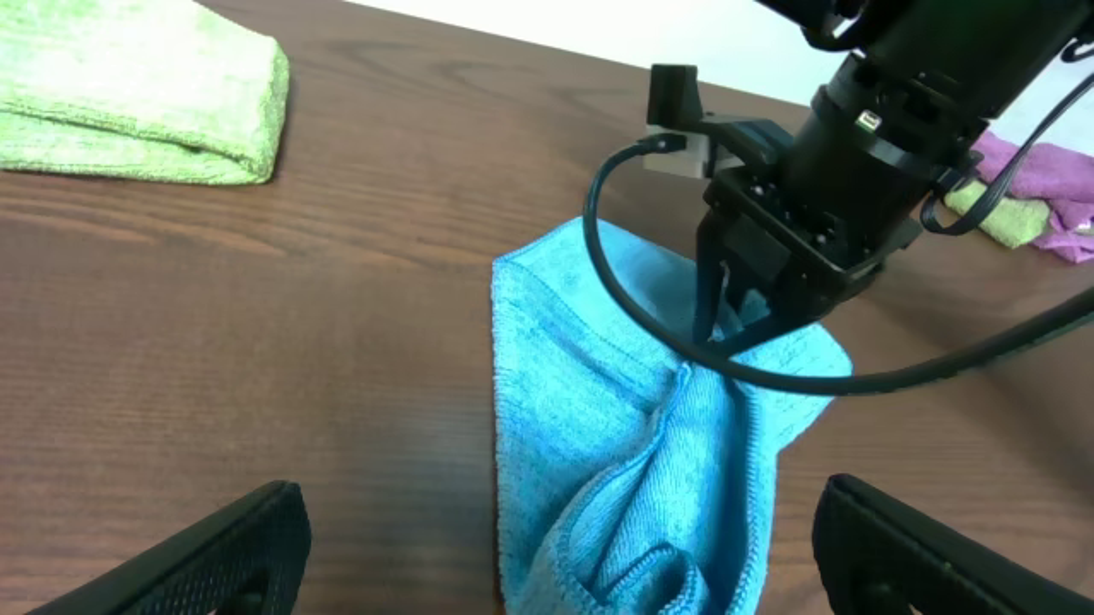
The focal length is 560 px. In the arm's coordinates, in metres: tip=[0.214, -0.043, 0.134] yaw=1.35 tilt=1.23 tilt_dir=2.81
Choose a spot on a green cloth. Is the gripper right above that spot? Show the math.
Green cloth: at (146, 86)
Going straight down, the gripper lands: below the picture
Error right in the picture ≈ -0.199 m
Error up in the picture ≈ 0.253 m
Picture right, in the arm's axes = (cos(yaw), sin(yaw)) = (cos(1.35), sin(1.35)) = (0.219, 0.976)
Picture up, in the arm's axes = (-sin(yaw), cos(yaw)) = (-0.976, 0.219)
Move = error right * picture right + error up * picture up = -0.199 * (0.219, 0.976) + 0.253 * (-0.976, 0.219) = (-0.291, -0.139) m
Target = tip + move = (0.214, -0.043) + (-0.291, -0.139) = (-0.077, -0.182) m
Length of the move = sqrt((-0.291)^2 + (-0.139)^2) = 0.322 m
Lined up (within 0.02 m)? 0.322 >= 0.02, so no
